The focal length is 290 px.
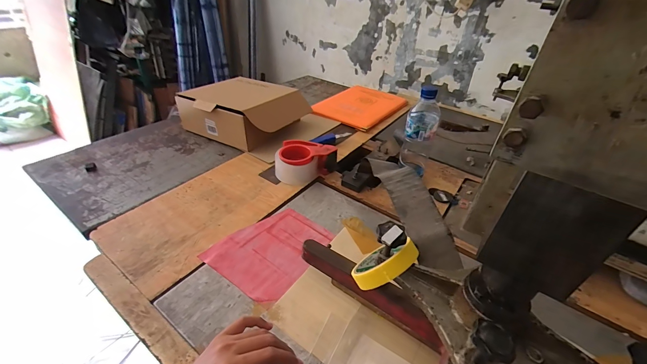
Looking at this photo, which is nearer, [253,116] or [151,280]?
[151,280]

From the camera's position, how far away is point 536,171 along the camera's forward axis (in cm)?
19.9

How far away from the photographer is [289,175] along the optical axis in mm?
676

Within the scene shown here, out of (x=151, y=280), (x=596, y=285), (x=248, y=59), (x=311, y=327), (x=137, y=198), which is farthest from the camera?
(x=248, y=59)

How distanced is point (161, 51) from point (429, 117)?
7.292ft

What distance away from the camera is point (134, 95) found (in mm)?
2180

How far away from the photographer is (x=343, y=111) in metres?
1.025

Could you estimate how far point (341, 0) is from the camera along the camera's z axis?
1754mm

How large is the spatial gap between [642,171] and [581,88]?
59mm

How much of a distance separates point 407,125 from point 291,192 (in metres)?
0.304

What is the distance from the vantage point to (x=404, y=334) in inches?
16.35

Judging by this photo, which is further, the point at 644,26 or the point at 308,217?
the point at 308,217

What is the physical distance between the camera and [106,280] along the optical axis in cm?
45.5

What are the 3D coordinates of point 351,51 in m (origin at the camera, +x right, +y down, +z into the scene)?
(0.182, -0.838, 1.858)

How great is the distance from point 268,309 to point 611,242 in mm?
394

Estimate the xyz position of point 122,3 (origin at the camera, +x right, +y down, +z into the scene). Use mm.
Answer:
(-1329, -1182, 1910)

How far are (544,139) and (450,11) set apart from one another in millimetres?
1552

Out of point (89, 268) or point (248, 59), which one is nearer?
point (89, 268)

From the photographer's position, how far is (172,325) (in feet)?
1.328

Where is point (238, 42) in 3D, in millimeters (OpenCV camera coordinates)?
(-637, -1052, 2169)

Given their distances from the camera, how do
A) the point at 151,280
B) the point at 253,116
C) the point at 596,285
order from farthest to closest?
the point at 253,116
the point at 596,285
the point at 151,280

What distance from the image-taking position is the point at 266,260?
0.501 m

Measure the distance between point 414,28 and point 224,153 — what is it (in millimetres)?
1318
